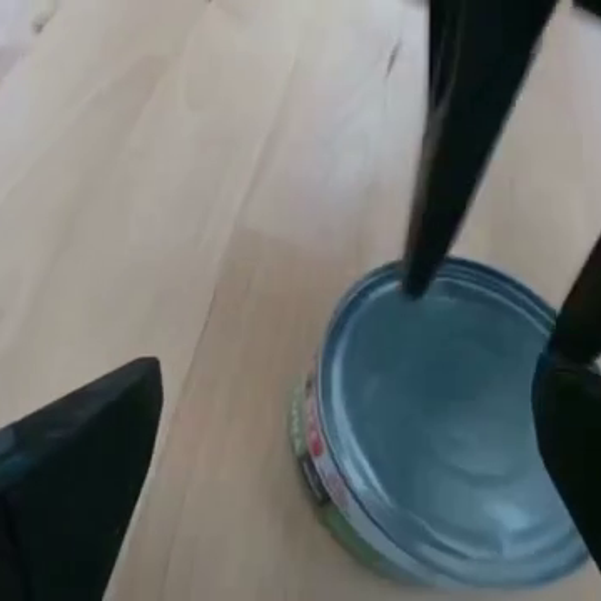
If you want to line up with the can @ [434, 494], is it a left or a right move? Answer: Right.
